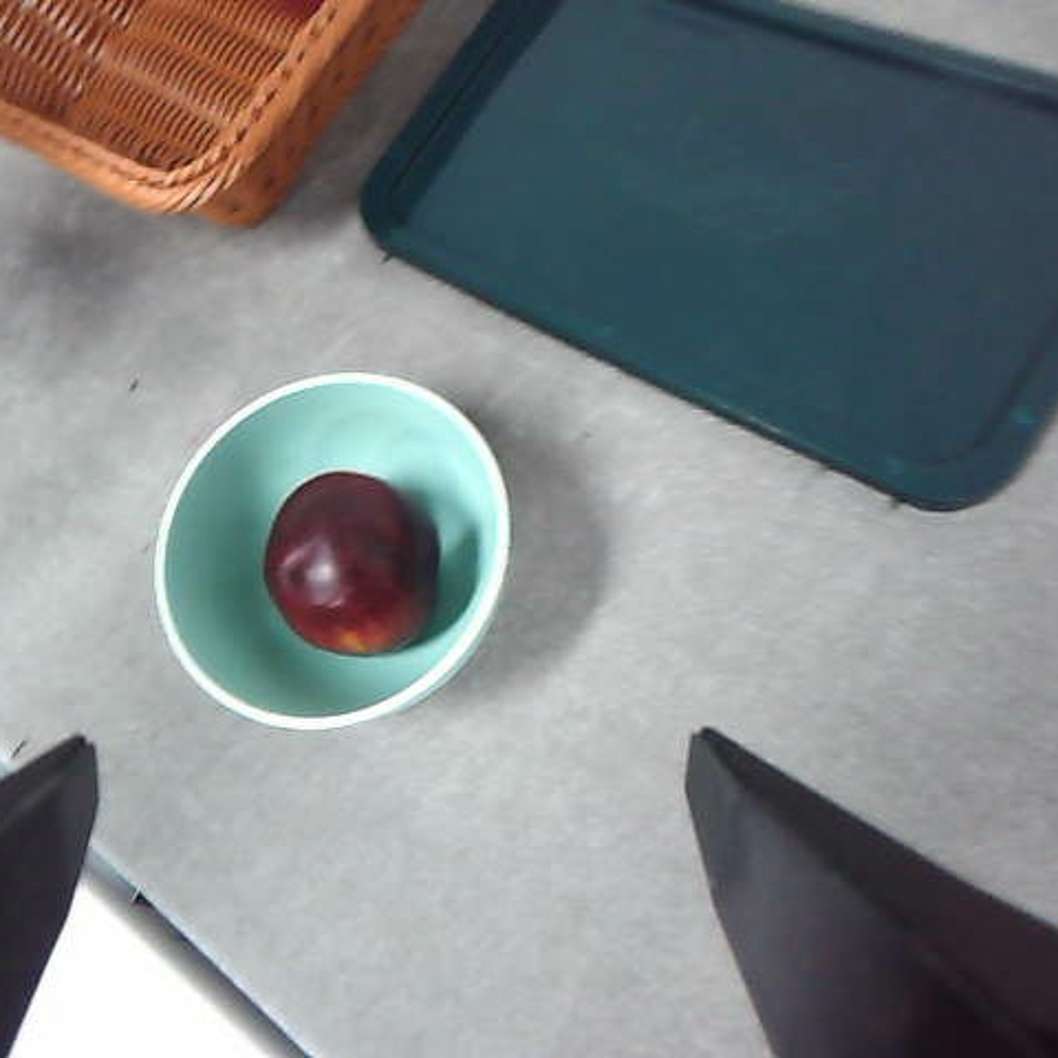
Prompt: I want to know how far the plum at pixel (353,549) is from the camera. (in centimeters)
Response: 32 centimetres

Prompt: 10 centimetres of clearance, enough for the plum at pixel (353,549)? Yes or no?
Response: yes

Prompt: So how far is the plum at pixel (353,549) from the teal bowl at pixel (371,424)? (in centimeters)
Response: 6 centimetres

